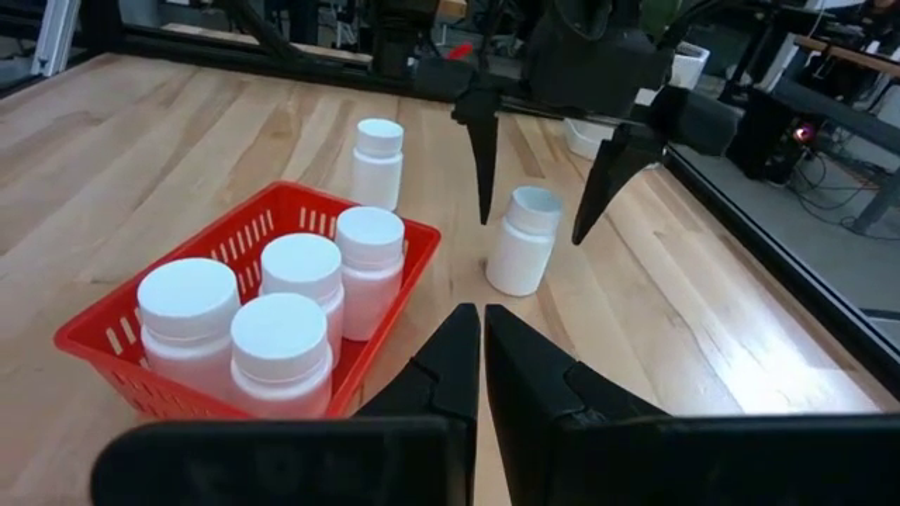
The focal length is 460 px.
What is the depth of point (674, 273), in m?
0.393
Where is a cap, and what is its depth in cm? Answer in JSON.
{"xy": [189, 301], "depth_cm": 18.0}
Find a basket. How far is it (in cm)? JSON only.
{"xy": [288, 208], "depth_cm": 29.2}
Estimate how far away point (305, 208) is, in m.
0.291
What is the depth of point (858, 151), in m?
3.013
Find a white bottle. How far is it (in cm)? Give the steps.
Location: (521, 255)
Edges: (505, 293), (544, 190)
Apparent size = sqrt((544 - 505)**2 + (293 - 190)**2) = 110 px
Physical size ~ 7.8 cm
Distance from the camera = focal length * physical size / apparent size = 460 * 7.8 / 110 = 32.6 cm
